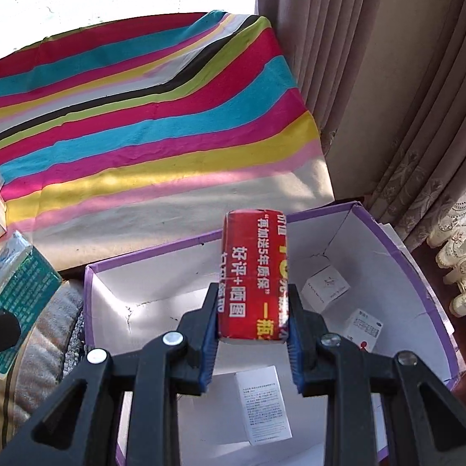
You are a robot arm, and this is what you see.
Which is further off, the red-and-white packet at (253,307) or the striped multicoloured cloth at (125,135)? The striped multicoloured cloth.
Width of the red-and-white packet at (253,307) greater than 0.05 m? Nope.
